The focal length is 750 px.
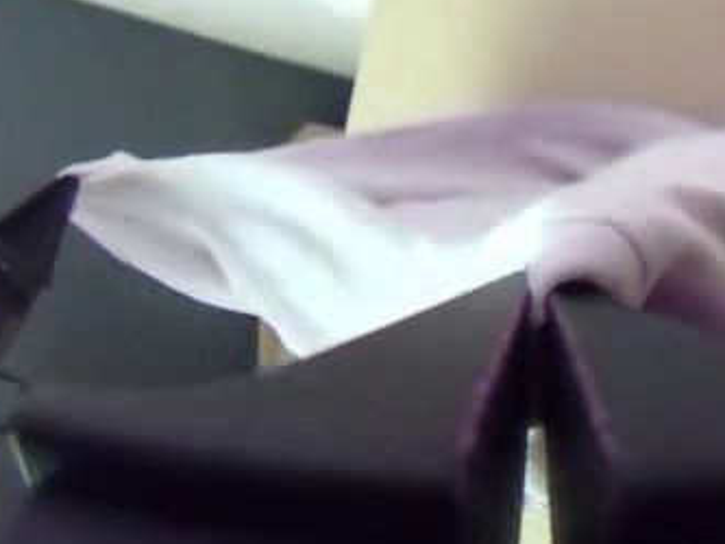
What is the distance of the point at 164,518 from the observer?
4.6 centimetres

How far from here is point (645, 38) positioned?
39.9 cm

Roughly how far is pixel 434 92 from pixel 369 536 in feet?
1.908

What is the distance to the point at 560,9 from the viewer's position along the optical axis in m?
0.468

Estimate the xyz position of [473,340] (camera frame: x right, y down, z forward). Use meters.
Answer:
(0.011, 0.007, 0.073)

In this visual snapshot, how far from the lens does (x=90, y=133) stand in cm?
149.4

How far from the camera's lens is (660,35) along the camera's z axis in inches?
15.31

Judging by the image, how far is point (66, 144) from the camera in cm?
147.7

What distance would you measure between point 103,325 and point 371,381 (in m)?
1.618

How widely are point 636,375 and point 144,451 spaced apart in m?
0.039

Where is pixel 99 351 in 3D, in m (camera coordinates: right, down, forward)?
(-0.579, 0.194, 1.573)

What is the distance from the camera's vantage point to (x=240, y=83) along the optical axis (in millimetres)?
1620

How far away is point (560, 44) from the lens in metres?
0.465

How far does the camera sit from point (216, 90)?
160.0 cm

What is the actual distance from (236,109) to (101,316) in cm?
54.8

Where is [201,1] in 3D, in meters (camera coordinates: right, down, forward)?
(-0.306, -0.468, 1.270)
